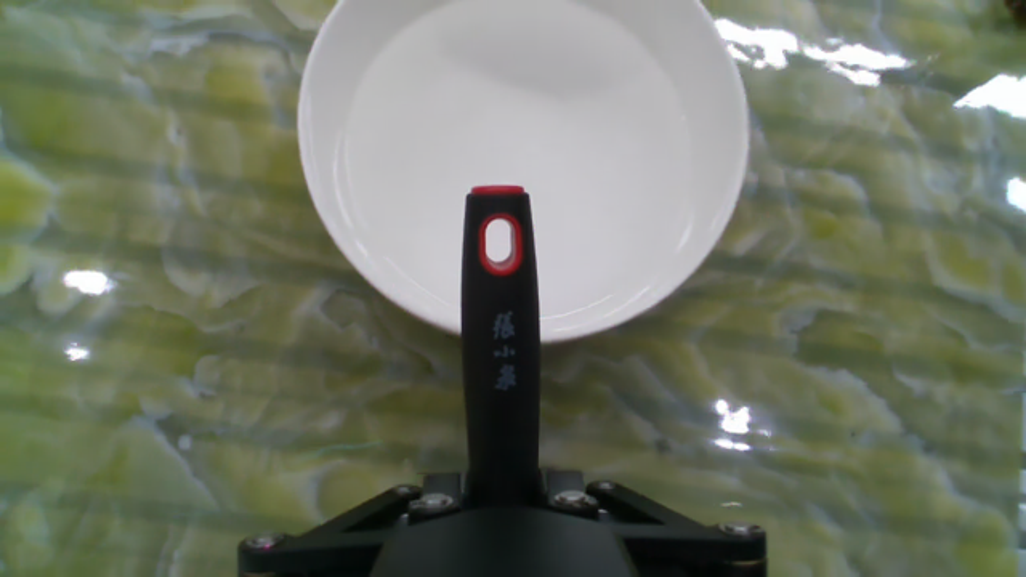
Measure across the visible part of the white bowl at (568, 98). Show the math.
Physical size ≈ 17.8 cm
Edge pixels: (305, 170), (744, 170)
Apparent size = 744 - 305 = 439 px
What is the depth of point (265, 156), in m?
0.368
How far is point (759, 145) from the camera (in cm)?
39.1
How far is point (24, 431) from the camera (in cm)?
33.9
